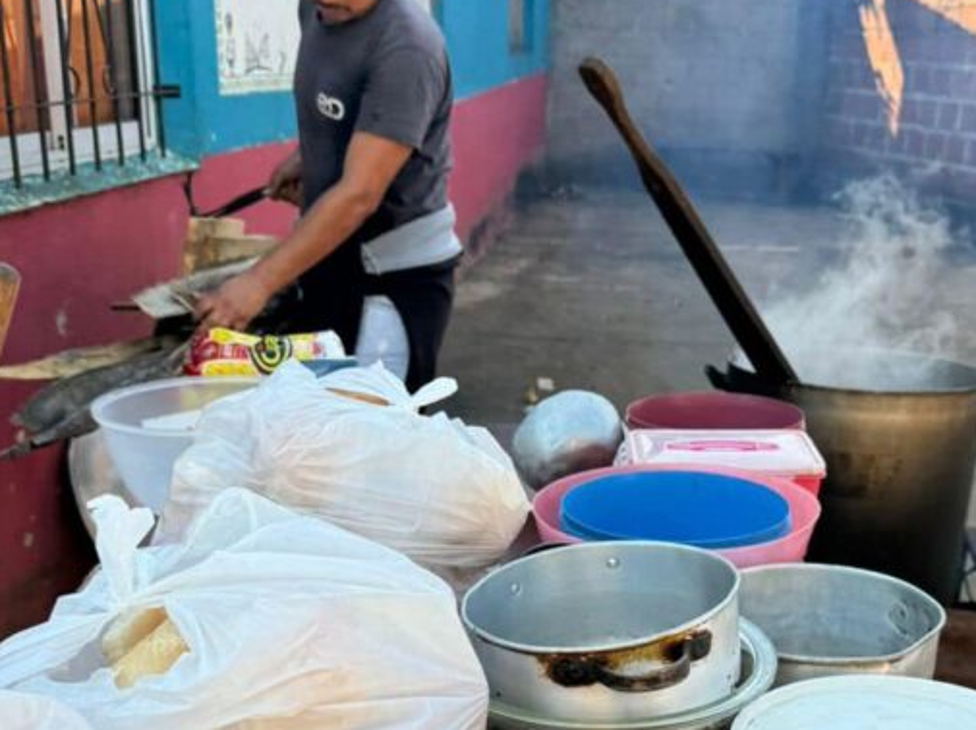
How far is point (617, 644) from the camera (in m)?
1.27
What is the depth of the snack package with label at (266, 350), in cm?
205.3
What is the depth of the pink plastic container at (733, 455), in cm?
179.5
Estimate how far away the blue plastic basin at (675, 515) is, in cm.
168.0
